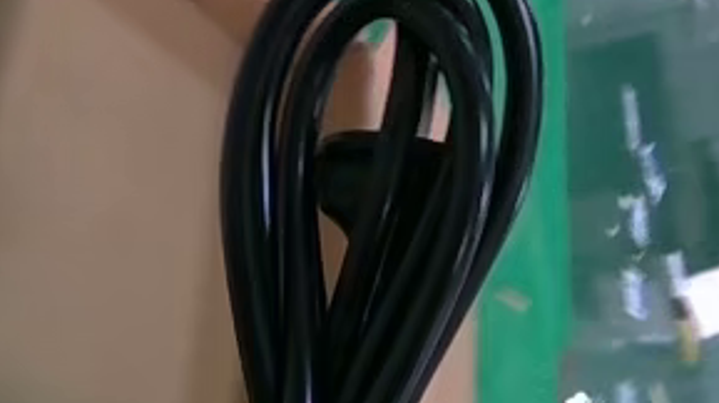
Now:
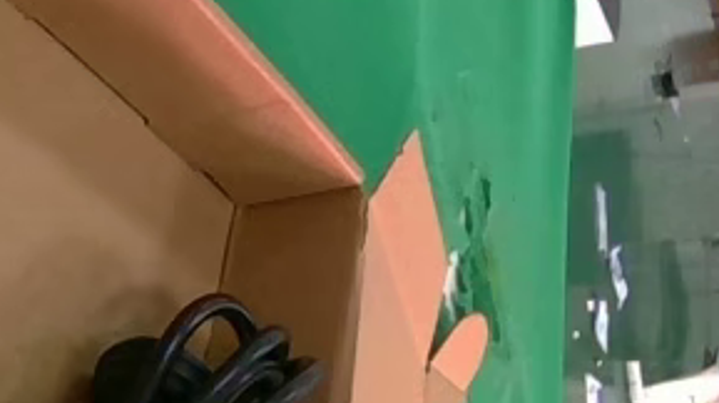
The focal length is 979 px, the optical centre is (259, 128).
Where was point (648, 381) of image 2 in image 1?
[688, 273]
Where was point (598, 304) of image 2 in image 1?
[633, 202]
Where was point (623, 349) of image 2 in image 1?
[661, 244]
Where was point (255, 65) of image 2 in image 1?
out of view
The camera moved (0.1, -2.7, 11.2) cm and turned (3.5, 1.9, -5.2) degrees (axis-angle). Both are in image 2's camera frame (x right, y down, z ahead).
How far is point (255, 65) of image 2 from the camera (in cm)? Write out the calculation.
Same point in image 1: out of view, so can't triangulate
Estimated depth ~ 28.7 cm
